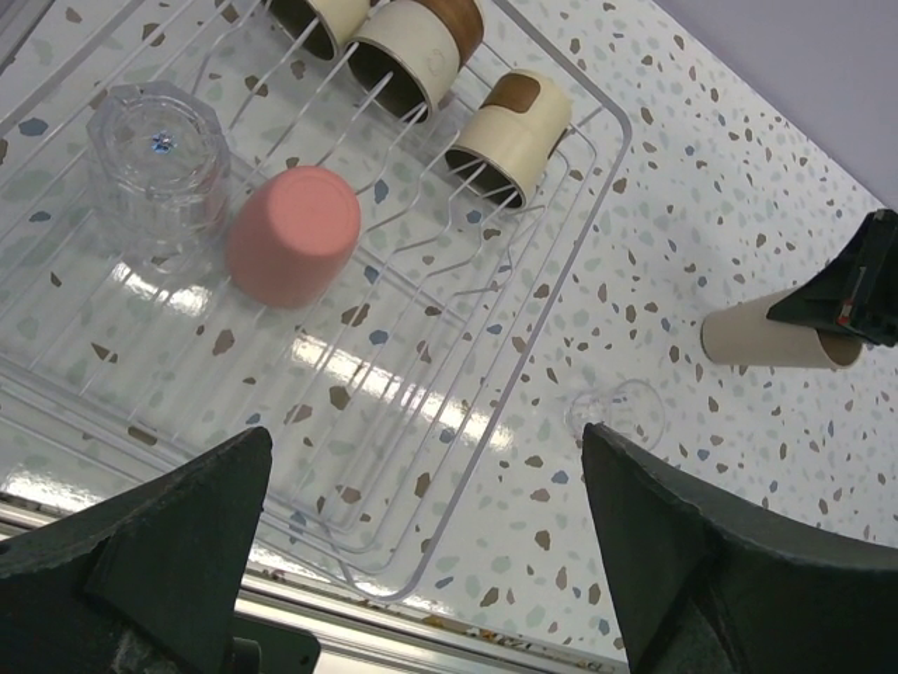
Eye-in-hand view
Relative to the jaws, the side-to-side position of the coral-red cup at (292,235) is 7.9 cm to the left.
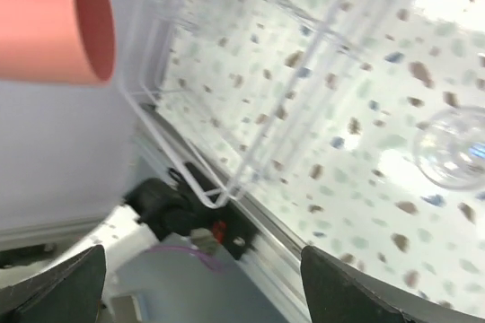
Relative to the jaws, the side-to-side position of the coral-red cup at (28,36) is 9.4 cm to the left.
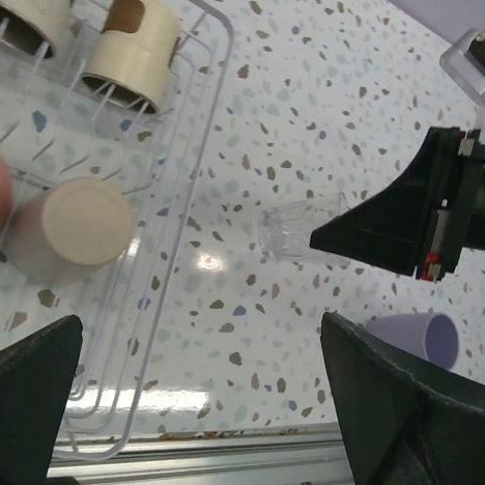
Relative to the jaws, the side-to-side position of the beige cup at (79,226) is 8.5 cm to the left.
